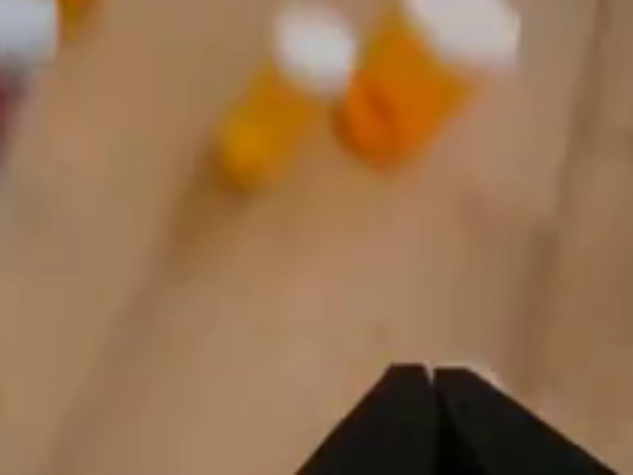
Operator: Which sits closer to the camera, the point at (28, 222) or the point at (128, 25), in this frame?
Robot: the point at (28, 222)
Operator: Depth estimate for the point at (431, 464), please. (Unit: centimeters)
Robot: 8.1 cm
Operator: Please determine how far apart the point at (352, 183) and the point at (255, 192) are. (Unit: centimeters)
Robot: 4.2 cm
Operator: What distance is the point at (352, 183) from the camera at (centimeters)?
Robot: 36.5 cm
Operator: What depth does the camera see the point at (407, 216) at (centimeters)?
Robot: 36.8 cm
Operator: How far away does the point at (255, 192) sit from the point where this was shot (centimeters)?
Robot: 34.2 cm
